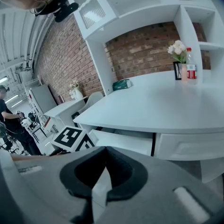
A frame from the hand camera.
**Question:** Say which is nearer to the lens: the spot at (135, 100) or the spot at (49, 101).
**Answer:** the spot at (135, 100)

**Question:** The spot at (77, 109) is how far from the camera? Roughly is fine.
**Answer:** 975 millimeters

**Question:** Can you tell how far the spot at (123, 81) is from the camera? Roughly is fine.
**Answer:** 617 millimeters

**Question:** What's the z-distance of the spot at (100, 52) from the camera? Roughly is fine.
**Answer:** 542 millimeters

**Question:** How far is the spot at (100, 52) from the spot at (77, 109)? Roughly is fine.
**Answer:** 797 millimeters

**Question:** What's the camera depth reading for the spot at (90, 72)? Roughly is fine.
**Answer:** 895 millimeters

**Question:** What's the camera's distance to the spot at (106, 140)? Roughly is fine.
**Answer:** 404 millimeters

